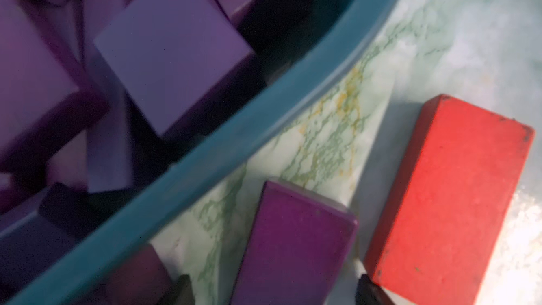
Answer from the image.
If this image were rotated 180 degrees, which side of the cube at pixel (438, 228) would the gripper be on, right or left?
right
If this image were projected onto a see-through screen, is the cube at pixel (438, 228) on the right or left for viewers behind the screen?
left
